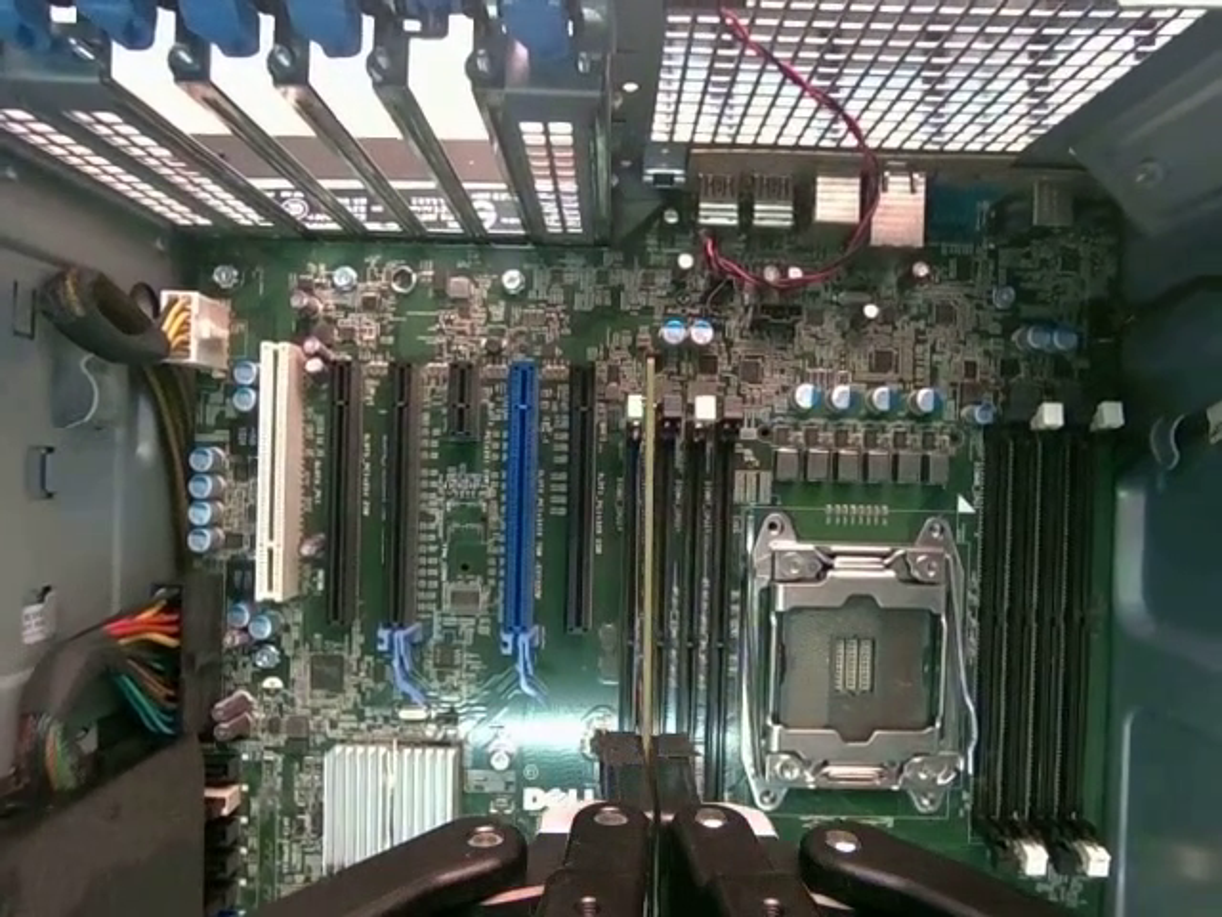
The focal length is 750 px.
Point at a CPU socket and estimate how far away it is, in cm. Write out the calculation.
Location: (854, 669)
Edges: (857, 787), (860, 544)
Apparent size = sqrt((860 - 857)^2 + (787 - 544)^2) = 243 px
Real size: about 8.4 cm
Distance from the camera = focal length * real size / apparent size = 750 * 8.4 / 243 = 25.9 cm
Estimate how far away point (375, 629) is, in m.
0.263
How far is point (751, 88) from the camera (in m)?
0.191
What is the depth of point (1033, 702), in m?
0.262
